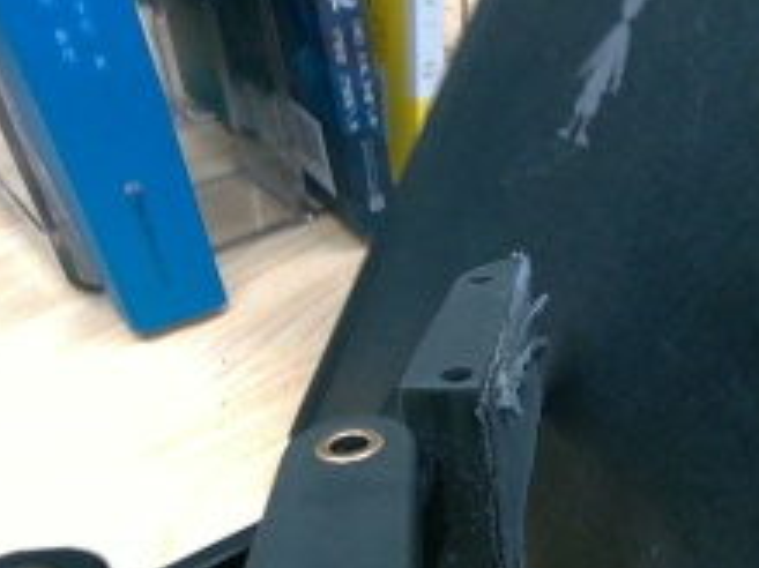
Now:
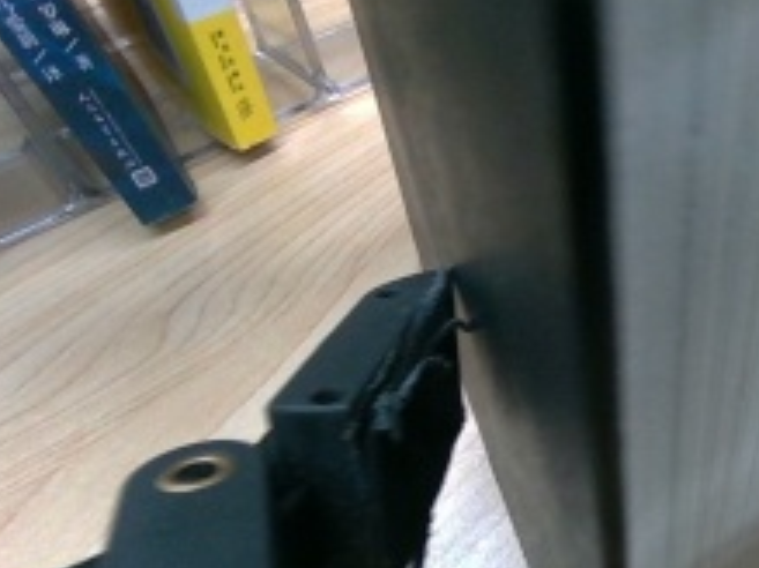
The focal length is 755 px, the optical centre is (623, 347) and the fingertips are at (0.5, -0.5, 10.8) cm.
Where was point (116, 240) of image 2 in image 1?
[331, 247]
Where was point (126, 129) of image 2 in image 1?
[379, 168]
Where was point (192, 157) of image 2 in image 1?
[395, 193]
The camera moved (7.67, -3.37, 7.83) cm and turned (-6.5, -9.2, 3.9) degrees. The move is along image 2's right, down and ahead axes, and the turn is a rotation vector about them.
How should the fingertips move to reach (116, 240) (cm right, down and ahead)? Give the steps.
In image 1: (331, 247)
Lens distortion: small
With the camera's turn undone = (331, 247) rotated by (6.5, 9.2, -3.9) degrees = (450, 181)
Shift in x = 450 - 116 = 334 px
Pixels from centre = 450 - 623 = -173 px
Depth = (focal length × move right - pixels from centre × move ahead) / shift = (755 × 7.67 - (-173) × 7.83) / 334 = (5790.85 - (-1354.59)) / 334 = 7145.44 / 334 = 21.4 cm
Right of the camera = (x - centre x) × depth / focal length = (116 - 623) × 21.4 / 755 = -14.4 cm
Down from the camera = (y - centre y) × depth / focal length = (240 - 347) × 21.4 / 755 = -3.0 cm
Offset = (right, down, depth) - fingertips = (-14.4, -3.0, 21.4) - (0.5, -0.5, 10.8) = (-14.9, -2.5, 10.6) cm
If I closed now, would that point be between the fingertips? no
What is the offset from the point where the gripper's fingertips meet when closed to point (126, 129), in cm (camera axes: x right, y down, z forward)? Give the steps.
In image 1: (379, 168)
Lens distortion: small
With the camera's turn undone = (379, 168) rotated by (6.5, 9.2, -3.9) degrees = (488, 97)
Shift in x = 488 - 126 = 362 px
Pixels from centre = 488 - 623 = -135 px
Depth = (focal length × move right - pixels from centre × move ahead) / shift = (755 × 7.67 - (-135) × 7.83) / 362 = (5790.85 - (-1057.05)) / 362 = 6847.9 / 362 = 18.9 cm
Right of the camera ≈ -12.6 cm
Down from the camera ≈ -5.5 cm
Offset = (right, down, depth) - fingertips = (-12.6, -5.5, 18.9) - (0.5, -0.5, 10.8) = (-13.1, -5.0, 8.1) cm
If I closed now, would that point be between the fingertips? no
